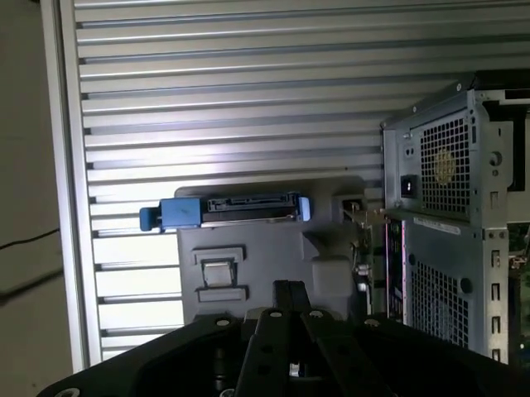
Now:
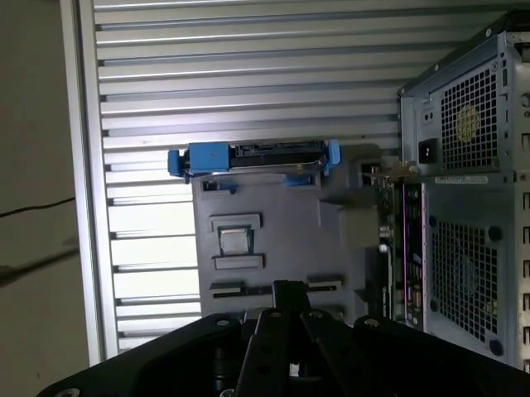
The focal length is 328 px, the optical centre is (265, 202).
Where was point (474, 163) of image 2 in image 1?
[450, 208]
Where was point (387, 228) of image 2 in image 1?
[366, 267]
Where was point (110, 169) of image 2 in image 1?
[95, 202]
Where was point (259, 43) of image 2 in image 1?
[242, 75]
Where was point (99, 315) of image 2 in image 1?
[85, 344]
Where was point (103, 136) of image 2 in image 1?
[87, 170]
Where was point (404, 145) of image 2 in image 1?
[387, 177]
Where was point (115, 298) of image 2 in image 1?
[100, 328]
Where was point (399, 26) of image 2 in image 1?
[382, 59]
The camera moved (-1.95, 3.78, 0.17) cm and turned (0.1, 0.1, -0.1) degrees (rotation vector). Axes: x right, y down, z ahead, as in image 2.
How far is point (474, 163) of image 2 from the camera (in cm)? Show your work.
Match in image 1: (450, 208)
Lens distortion: small
With the camera's turn undone = (450, 208) rotated by (-0.1, -0.1, 0.1) degrees = (449, 209)
Parallax in y = 209 - 163 = 46 px
Pixels from centre = 209 - 202 = 7 px
Depth = (focal length * move down - pixels from centre * move ahead) / parallax = (328 * 3.78 - 7 * 0.17) / 46 = (1239.84 - 1.19) / 46 = 1238.65 / 46 = 26.9 cm
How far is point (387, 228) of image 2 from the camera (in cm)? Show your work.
Match in image 1: (366, 267)
Lens distortion: small
With the camera's turn undone = (366, 267) rotated by (-0.1, -0.1, 0.1) degrees = (365, 268)
Parallax in y = 268 - 228 = 40 px
Pixels from centre = 268 - 202 = 66 px
Depth = (focal length * move down - pixels from centre * move ahead) / parallax = (328 * 3.78 - 66 * 0.17) / 40 = (1239.84 - 11.22) / 40 = 1228.62 / 40 = 30.7 cm
